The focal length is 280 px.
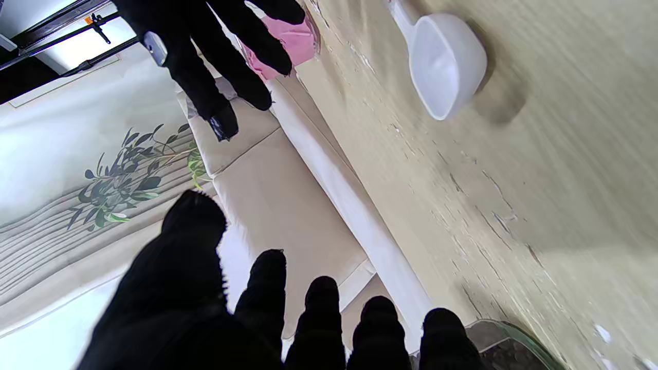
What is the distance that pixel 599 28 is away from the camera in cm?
8.7

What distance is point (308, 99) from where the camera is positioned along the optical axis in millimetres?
734

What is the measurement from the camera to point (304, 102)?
731 mm

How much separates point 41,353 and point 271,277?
0.757 m

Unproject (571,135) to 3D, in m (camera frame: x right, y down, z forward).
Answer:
(0.104, -0.023, 0.114)

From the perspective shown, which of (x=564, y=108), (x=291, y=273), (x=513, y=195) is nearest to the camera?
(x=564, y=108)

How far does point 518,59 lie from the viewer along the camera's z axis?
4.75 inches

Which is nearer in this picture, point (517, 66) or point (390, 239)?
point (517, 66)

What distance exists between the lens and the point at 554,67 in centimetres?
10.7

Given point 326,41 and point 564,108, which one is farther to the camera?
point 326,41

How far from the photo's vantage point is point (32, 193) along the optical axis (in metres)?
0.735

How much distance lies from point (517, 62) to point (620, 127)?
1.85 inches

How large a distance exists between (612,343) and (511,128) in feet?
0.425

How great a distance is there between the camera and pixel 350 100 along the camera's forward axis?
40.4 cm

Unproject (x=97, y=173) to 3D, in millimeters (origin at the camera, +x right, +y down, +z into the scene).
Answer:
(-557, -43, 704)

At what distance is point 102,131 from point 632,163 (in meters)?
1.003

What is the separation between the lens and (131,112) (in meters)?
0.792

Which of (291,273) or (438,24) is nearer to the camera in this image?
(438,24)

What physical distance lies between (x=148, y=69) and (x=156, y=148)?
39.8cm

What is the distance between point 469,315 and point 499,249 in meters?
0.193

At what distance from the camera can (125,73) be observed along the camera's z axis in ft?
3.070

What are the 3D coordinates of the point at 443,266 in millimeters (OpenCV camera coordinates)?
(162, 99, 363)

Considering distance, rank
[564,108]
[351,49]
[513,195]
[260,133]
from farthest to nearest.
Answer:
[260,133] > [351,49] > [513,195] > [564,108]
